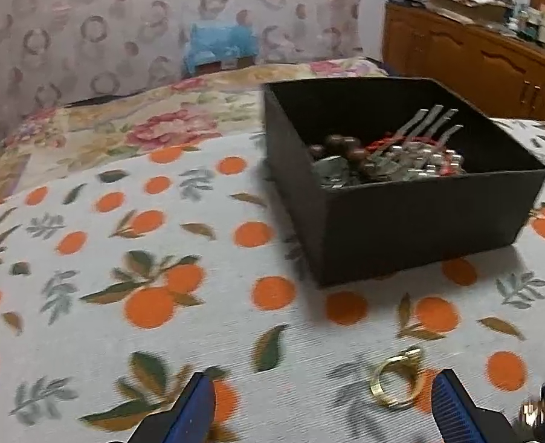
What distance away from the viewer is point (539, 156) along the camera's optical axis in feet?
0.922

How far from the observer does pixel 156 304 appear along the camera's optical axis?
0.171 meters

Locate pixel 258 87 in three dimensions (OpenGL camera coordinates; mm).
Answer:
(-56, 460, -1219)

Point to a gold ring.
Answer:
(393, 384)

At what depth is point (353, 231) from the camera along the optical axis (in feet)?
0.498

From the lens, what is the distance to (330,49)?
1.988 metres

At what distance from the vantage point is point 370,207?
144mm

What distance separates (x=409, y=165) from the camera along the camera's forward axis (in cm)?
21.6

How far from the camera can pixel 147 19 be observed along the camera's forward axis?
1.659 meters

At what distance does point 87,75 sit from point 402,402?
2096mm

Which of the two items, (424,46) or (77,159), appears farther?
(424,46)

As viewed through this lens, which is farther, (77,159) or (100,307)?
(77,159)

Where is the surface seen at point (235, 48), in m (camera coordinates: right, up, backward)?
(-0.216, 0.923, -1.820)

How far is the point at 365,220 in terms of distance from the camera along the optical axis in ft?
0.488

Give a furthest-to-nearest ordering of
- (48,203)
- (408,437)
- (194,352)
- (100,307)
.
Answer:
1. (48,203)
2. (100,307)
3. (194,352)
4. (408,437)

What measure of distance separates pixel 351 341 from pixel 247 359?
45mm

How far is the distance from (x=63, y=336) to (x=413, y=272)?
181 mm

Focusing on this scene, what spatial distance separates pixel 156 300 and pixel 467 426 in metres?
0.145
